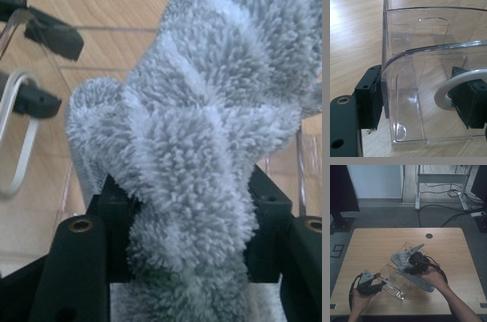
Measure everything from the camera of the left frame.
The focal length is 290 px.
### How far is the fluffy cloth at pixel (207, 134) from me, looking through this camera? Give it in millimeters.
Approximately 74 mm

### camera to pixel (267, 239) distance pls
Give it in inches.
Approximately 3.0 in

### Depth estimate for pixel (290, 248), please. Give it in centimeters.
Approximately 7.0 cm

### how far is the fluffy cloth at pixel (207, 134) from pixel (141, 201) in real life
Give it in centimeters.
Approximately 2.5 cm

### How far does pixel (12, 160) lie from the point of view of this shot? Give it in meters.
Approximately 0.286 m

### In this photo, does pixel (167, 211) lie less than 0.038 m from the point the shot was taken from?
No

